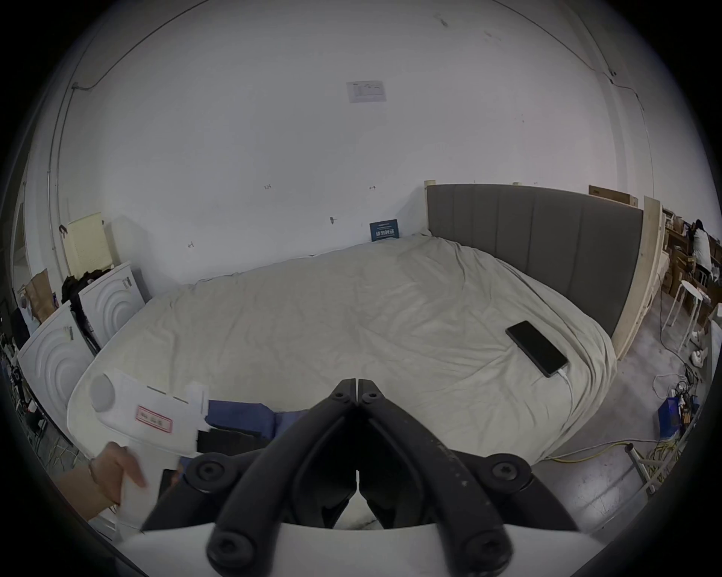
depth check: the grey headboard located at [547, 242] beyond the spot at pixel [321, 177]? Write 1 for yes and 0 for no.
0
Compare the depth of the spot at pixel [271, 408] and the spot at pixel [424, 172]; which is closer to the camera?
The spot at pixel [271, 408].
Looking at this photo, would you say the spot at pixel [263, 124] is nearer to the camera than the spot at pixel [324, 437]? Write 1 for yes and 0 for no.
0
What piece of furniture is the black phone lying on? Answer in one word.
Bed
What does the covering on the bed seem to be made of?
It seems to be made of fabric.
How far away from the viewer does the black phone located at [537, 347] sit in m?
0.332 m.
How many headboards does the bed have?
The bed has one headboard.
